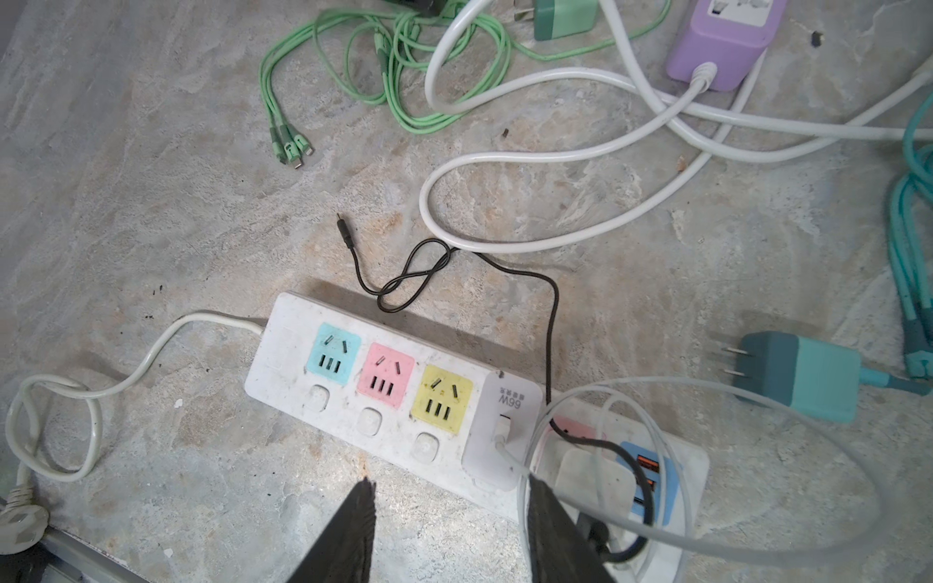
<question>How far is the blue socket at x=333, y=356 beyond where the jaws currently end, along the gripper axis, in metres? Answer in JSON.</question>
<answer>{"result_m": 0.136}</answer>
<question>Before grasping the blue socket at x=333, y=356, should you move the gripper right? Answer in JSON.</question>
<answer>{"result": false}</answer>
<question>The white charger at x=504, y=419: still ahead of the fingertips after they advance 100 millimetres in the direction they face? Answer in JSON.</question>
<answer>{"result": false}</answer>
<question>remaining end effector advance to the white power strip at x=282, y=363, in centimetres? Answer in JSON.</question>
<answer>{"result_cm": 13.9}</answer>
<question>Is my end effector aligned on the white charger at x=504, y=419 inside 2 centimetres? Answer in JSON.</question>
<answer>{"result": false}</answer>
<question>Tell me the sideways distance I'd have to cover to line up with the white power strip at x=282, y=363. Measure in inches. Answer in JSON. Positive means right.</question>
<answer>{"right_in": -4.7}</answer>
